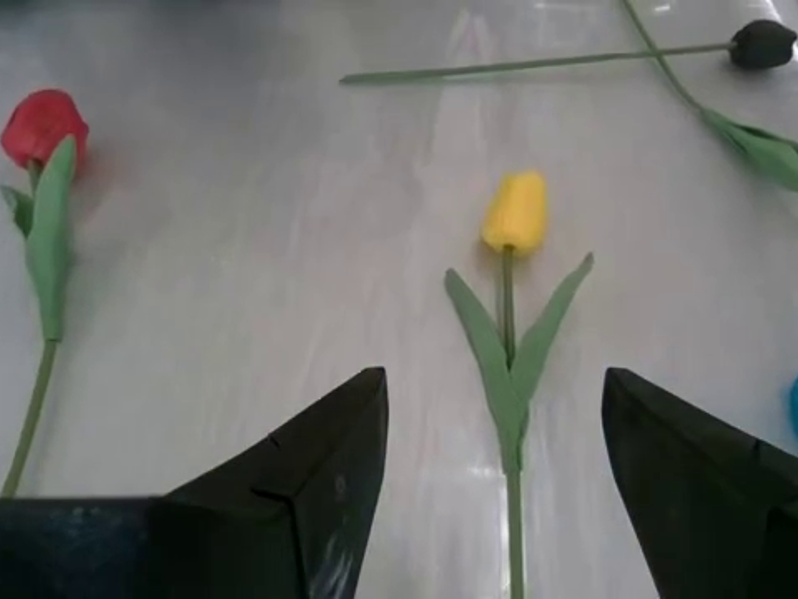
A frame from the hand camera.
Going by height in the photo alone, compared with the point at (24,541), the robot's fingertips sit higher.
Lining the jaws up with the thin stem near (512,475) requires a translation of 1.9 cm right and 10.4 cm down.
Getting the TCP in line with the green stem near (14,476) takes 19.1 cm left and 9.0 cm down.
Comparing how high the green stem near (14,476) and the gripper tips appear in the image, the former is lower.
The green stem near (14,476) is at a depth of 22.0 cm.
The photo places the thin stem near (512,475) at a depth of 24.4 cm.
